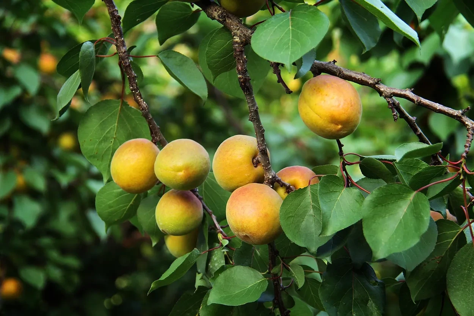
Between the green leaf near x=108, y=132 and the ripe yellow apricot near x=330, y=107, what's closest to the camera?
Pretty sure it's the ripe yellow apricot.

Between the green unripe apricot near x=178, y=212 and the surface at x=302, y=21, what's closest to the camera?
Pretty sure it's the surface at x=302, y=21.

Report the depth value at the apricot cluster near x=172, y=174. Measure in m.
Around 0.529 meters.

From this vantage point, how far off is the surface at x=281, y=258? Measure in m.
Close to 0.511 meters.

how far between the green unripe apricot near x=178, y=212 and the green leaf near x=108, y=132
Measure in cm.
About 11.1 centimeters apart.

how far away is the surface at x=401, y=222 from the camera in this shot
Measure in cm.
The camera is 43.2 centimeters from the surface at x=401, y=222.

